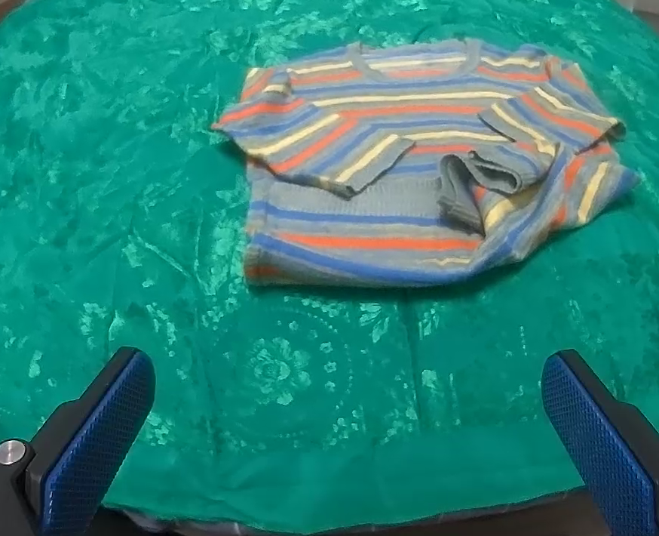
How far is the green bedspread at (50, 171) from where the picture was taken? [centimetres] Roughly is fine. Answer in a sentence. Relative to the camera, the green bedspread at (50, 171) sits at a depth of 46 cm.
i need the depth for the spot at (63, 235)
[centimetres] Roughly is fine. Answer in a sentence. Measured from the camera, the spot at (63, 235) is 40 cm away.
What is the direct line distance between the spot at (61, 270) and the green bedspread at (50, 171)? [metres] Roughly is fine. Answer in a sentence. From the spot at (61, 270) to the green bedspread at (50, 171) it is 0.16 m.
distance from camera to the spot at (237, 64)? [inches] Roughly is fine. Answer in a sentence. Along the camera's viewing axis, the spot at (237, 64) is 22 in out.
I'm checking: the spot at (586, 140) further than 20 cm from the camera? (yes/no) yes
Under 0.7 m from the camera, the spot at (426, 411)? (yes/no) yes
